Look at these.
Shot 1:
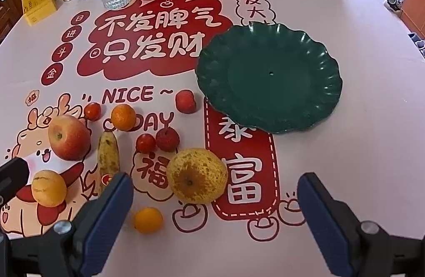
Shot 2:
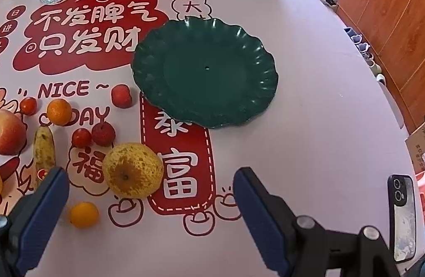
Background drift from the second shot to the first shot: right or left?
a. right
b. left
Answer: a. right
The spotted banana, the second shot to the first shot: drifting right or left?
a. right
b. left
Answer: a. right
